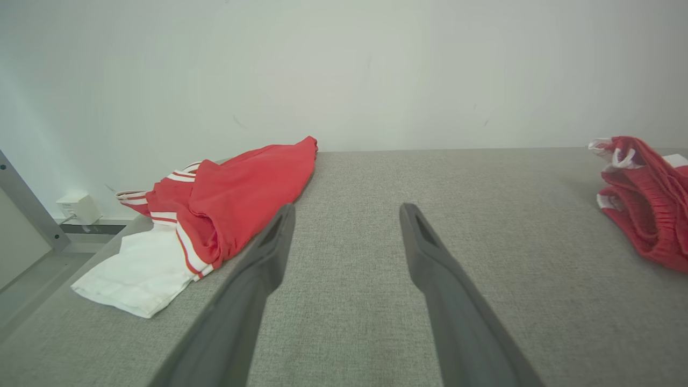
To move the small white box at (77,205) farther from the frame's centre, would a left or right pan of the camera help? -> Right
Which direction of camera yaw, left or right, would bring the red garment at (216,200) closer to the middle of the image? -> Left
